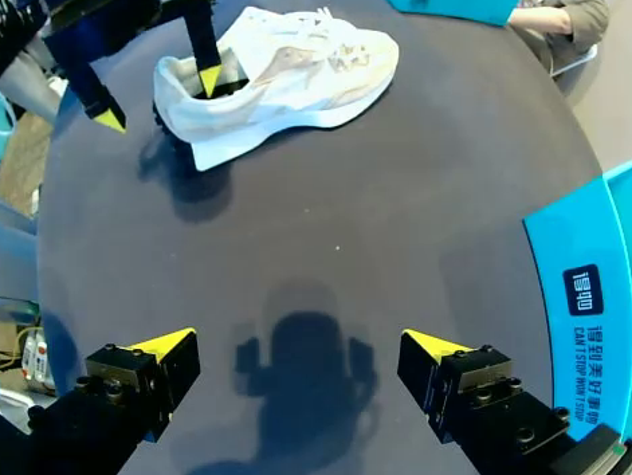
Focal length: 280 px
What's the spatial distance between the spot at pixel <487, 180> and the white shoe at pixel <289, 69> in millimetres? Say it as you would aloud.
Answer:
two hundred sixty-three millimetres
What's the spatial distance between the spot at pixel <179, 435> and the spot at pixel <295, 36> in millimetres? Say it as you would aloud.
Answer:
four hundred thirty millimetres
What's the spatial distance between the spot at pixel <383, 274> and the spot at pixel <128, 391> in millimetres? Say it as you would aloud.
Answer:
two hundred forty-one millimetres
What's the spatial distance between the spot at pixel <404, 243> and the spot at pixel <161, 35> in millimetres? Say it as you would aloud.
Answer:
five hundred eleven millimetres
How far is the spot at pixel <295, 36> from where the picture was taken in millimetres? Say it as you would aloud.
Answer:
two hundred thirty-two millimetres
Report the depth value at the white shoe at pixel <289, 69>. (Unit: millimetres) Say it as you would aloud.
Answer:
two hundred twelve millimetres
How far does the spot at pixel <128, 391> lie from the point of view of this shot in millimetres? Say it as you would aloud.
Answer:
fifty-nine millimetres
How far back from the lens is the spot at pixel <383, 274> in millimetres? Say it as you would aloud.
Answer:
two hundred sixty-nine millimetres
